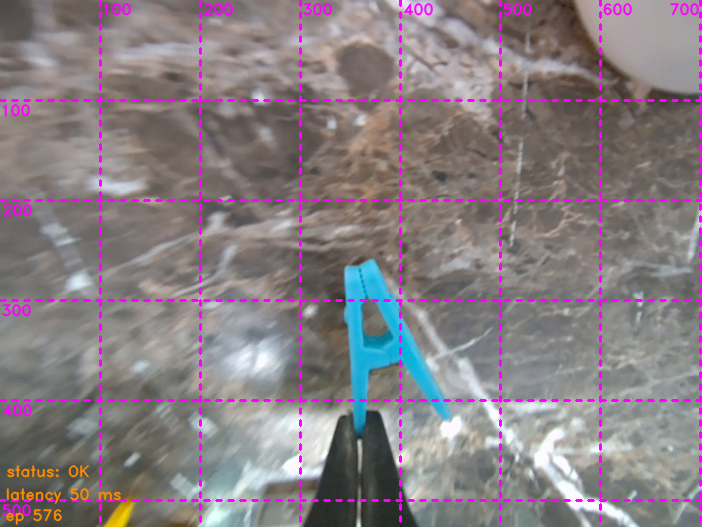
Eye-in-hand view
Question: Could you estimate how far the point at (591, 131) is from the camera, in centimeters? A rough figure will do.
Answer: 9 cm

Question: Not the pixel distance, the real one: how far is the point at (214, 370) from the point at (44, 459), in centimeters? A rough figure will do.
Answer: 7 cm

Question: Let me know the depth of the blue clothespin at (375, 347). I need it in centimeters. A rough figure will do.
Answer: 9 cm

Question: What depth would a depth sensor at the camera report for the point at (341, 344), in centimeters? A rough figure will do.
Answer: 10 cm

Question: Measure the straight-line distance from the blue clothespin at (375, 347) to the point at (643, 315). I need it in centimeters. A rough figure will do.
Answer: 10 cm

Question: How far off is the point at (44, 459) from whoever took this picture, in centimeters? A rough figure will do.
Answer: 11 cm

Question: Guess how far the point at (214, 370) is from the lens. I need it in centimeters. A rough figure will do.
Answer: 10 cm

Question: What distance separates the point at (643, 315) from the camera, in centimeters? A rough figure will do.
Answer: 10 cm

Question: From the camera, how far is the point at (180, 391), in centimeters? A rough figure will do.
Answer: 11 cm

